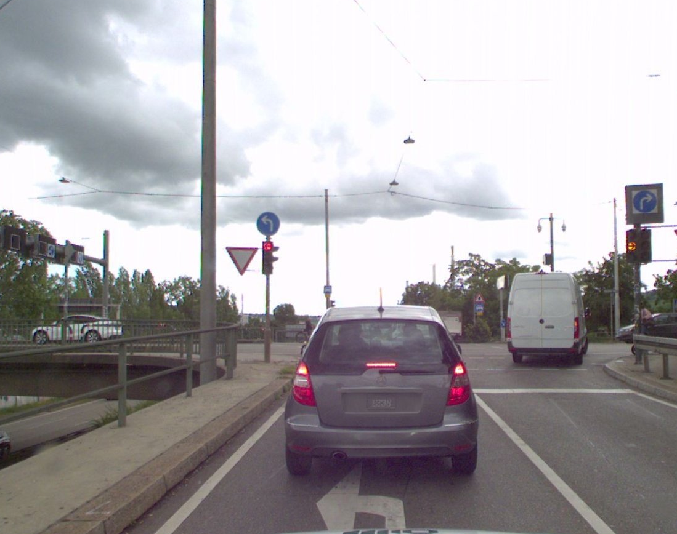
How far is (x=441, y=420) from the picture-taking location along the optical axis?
16.5 feet

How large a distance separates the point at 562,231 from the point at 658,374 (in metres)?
17.9

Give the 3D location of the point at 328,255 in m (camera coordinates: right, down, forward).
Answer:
(-0.57, -0.77, 47.01)

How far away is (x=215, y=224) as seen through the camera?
12162 mm

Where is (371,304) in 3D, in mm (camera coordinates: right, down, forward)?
(373, 394, 6257)

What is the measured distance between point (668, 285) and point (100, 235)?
45.0 meters

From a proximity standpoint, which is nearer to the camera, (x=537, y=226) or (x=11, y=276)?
(x=537, y=226)

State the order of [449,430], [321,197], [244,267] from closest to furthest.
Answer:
[449,430] < [244,267] < [321,197]

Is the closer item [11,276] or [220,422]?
[220,422]

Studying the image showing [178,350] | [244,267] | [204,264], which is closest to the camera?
[204,264]

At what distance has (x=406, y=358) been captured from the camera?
5.45 meters

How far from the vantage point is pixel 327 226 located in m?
47.3

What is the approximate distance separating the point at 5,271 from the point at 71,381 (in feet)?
220

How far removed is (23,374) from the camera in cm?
1901

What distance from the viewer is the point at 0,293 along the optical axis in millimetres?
78383

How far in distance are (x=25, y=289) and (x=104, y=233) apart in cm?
4401

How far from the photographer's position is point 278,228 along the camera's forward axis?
625 inches

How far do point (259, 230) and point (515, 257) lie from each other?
4850 cm

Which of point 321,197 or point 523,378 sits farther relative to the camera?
point 321,197

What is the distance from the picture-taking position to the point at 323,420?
512 cm

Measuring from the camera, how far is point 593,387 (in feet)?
36.9

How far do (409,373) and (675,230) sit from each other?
12715 mm

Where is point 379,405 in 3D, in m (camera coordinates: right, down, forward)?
(0.37, 1.20, 5.11)
